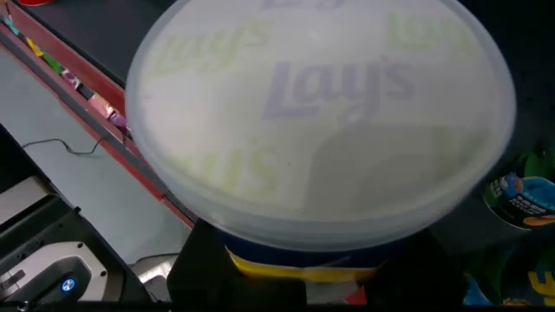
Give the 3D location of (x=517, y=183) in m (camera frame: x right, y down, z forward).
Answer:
(0.205, 0.022, 0.243)

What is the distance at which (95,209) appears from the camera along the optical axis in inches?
48.74

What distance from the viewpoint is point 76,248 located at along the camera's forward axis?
41.4cm

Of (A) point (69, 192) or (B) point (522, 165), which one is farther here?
(A) point (69, 192)

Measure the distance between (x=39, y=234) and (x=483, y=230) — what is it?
0.56m

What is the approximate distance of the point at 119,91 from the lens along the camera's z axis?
0.38 metres

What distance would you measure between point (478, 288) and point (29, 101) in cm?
198.2

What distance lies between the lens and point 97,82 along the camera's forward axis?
0.41m

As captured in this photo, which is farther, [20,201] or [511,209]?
[20,201]

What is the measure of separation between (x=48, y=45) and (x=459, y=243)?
0.62 meters

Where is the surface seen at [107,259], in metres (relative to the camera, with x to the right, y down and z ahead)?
(-0.243, 0.149, 0.417)

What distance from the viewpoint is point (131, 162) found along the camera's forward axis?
1247mm

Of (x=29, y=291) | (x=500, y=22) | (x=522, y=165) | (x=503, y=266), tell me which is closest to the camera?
(x=503, y=266)

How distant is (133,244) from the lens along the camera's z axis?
1.16 m

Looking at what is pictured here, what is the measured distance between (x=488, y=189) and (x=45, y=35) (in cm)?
63.5

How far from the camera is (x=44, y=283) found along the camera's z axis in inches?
15.58

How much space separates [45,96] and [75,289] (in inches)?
60.95

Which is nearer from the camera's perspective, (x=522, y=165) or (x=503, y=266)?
(x=503, y=266)

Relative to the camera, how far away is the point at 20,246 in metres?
0.41

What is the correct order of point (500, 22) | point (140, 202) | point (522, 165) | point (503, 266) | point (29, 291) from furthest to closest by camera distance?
1. point (140, 202)
2. point (29, 291)
3. point (500, 22)
4. point (522, 165)
5. point (503, 266)

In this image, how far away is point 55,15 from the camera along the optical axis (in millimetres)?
470

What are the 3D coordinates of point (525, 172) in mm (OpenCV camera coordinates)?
(206, 12, 237)

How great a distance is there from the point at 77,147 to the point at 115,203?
37.7 centimetres
